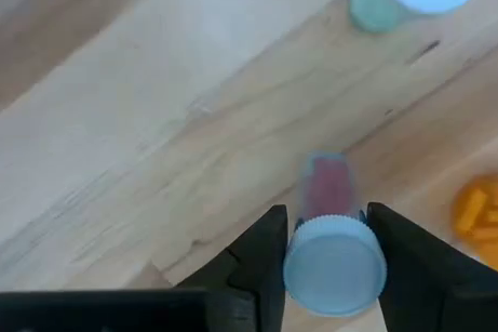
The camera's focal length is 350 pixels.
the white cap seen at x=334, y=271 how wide roughly 23 mm
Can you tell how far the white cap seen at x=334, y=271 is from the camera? roughly 81 mm
